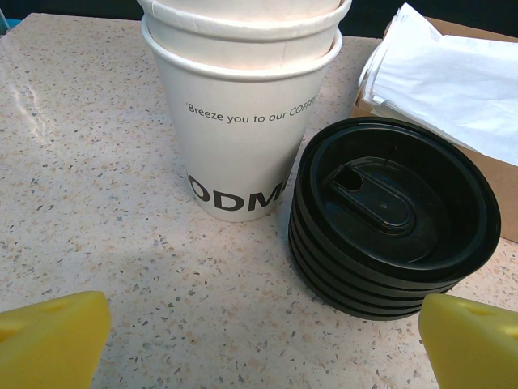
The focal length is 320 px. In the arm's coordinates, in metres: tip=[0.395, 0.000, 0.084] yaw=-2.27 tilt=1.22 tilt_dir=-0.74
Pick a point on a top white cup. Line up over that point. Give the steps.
Top white cup: pixel (204, 40)
Spot straight below the gripper: (248, 373)
Offset right in the image ~ -0.025 m
Offset up in the image ~ 0.077 m
Image right, in the arm's axes = (cos(yaw), sin(yaw)) = (cos(-2.27), sin(-2.27)) = (-0.644, -0.765)
Image up, in the arm's axes = (-sin(yaw), cos(yaw)) = (0.765, -0.644)
Move = offset right * image right + offset up * image up = -0.025 * (-0.644, -0.765) + 0.077 * (0.765, -0.644) = (0.075, -0.030) m
New position = tip + move = (0.395, 0.000) + (0.075, -0.030) = (0.470, -0.030) m
Distance to move = sqrt(0.075**2 + (-0.030)**2) = 0.081 m
Lined up before the move (within 0.02 m)? 0.081 >= 0.02, so no
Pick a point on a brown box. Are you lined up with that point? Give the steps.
Brown box: pixel (500, 173)
Spot straight below the gripper: (248, 373)
Offset right in the image ~ 0.139 m
Offset up in the image ~ 0.093 m
Image right, in the arm's axes = (cos(yaw), sin(yaw)) = (cos(-2.27), sin(-2.27)) = (-0.644, -0.765)
Image up, in the arm's axes = (-sin(yaw), cos(yaw)) = (0.765, -0.644)
Move = offset right * image right + offset up * image up = 0.139 * (-0.644, -0.765) + 0.093 * (0.765, -0.644) = (-0.018, -0.166) m
New position = tip + move = (0.395, 0.000) + (-0.018, -0.166) = (0.377, -0.166) m
Distance to move = sqrt((-0.018)**2 + (-0.166)**2) = 0.167 m
Lined up (within 0.02 m)? 0.167 >= 0.02, so no
